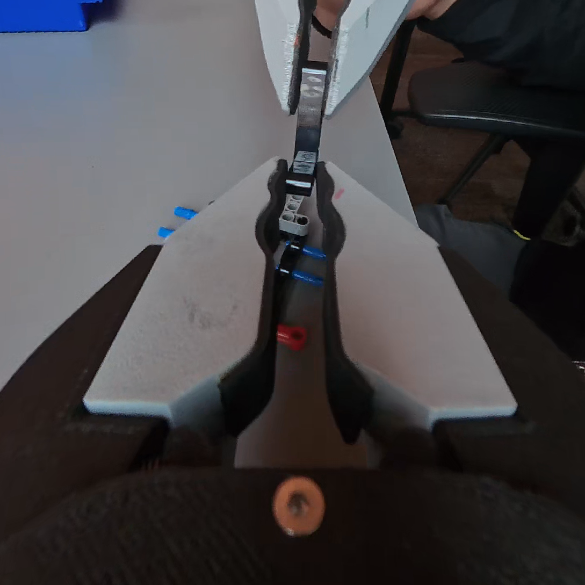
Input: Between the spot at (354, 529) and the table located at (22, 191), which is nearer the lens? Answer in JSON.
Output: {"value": "spot at (354, 529)"}
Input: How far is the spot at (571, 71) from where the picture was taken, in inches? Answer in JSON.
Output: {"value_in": 12}
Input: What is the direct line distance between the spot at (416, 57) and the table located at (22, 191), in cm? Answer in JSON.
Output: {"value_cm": 173}
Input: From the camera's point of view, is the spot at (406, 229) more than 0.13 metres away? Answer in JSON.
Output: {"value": false}
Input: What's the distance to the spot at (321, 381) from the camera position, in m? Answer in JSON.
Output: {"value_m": 0.19}
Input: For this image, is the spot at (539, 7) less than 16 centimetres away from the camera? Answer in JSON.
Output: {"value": false}
